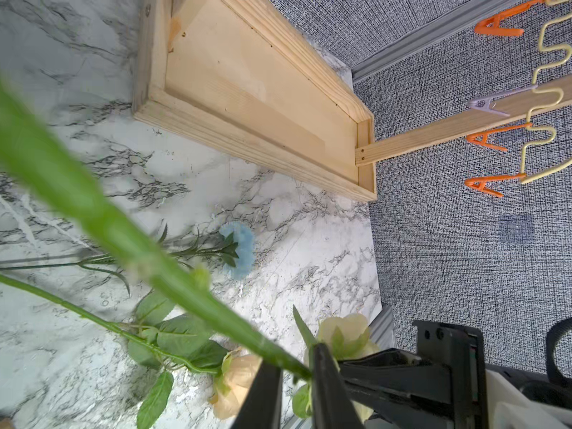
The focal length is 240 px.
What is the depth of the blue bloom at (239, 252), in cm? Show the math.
Physical size: about 6.8 cm
Edge pixels: (233, 221), (244, 276)
Size in the image = sqrt((244 - 233)^2 + (276 - 221)^2) = 56 px
Depth = focal length * physical size / size in the image = 240 * 6.8 / 56 = 29.1 cm
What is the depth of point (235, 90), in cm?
37.0
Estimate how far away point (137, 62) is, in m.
0.270
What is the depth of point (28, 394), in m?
0.195
